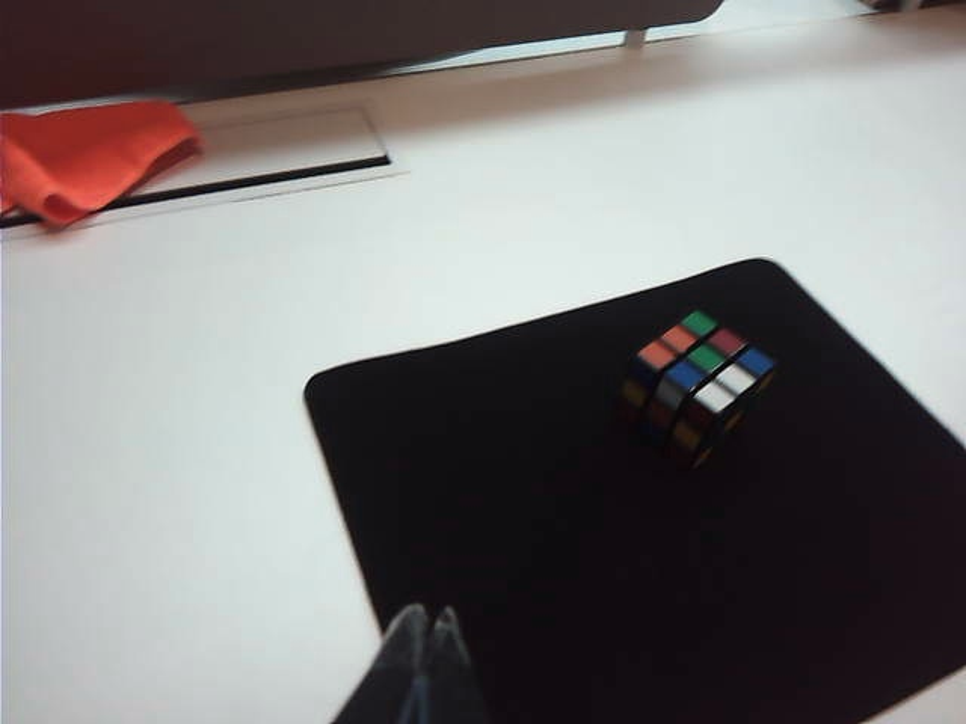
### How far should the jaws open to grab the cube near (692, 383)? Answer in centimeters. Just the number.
6.9

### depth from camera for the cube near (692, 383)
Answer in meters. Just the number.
0.365

